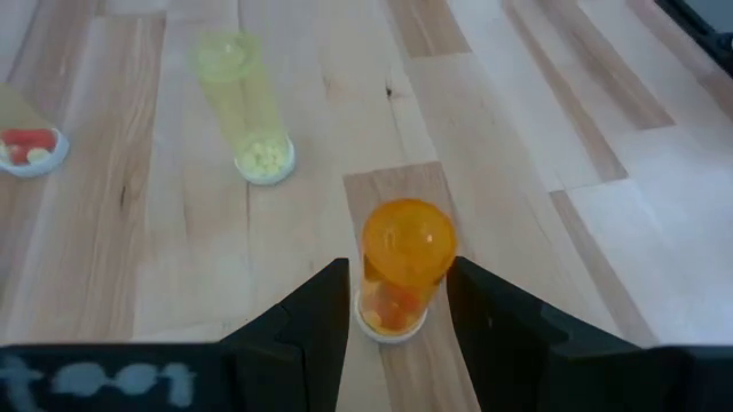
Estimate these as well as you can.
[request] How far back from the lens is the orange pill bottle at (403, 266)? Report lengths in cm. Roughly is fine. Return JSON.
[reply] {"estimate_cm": 9}
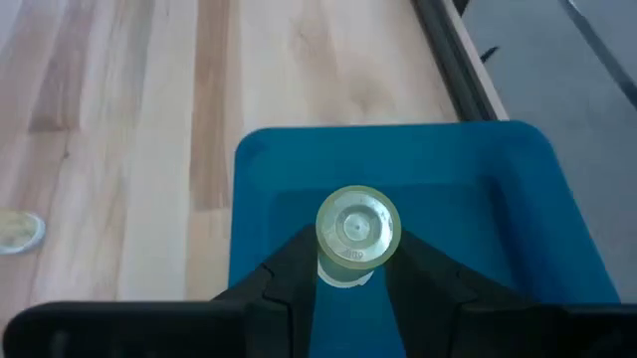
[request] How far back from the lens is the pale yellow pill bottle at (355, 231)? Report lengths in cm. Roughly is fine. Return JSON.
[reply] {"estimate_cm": 9}
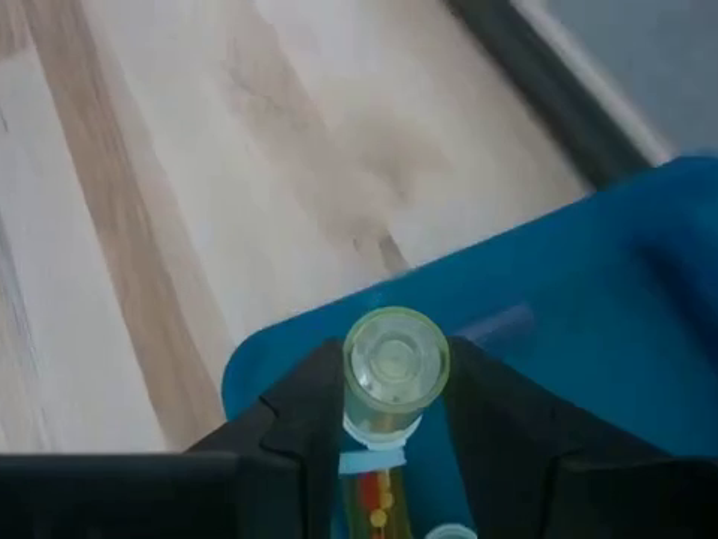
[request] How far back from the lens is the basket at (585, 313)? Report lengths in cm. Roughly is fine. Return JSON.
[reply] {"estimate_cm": 21}
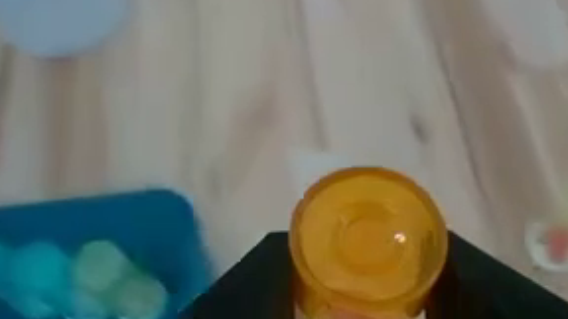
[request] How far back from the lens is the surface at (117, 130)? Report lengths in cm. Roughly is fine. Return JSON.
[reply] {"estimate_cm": 39}
